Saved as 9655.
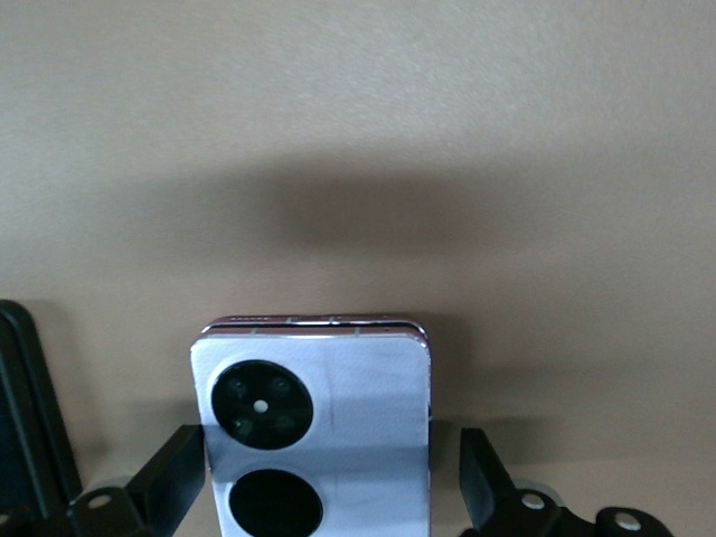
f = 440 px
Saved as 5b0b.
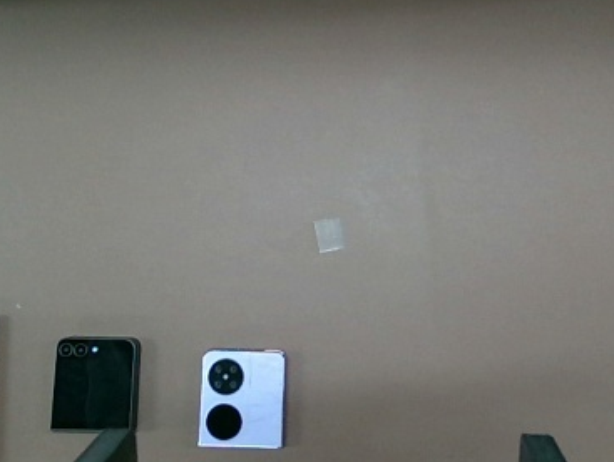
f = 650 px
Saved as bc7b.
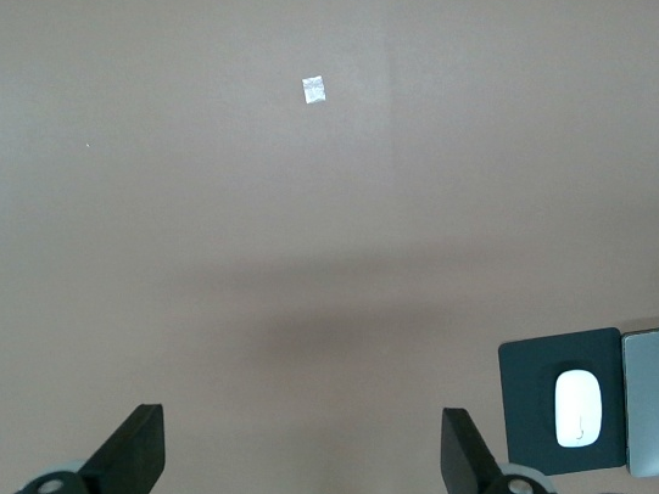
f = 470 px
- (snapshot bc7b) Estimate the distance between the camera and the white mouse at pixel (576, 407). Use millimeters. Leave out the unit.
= 627
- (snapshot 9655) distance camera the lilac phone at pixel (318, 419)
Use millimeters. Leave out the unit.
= 135
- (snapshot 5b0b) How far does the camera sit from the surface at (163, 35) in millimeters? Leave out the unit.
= 636
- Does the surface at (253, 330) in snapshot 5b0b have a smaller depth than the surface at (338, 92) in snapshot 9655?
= No.
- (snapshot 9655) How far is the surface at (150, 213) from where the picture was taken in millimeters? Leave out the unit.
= 135
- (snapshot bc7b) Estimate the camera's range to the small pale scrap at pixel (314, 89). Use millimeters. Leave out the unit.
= 574
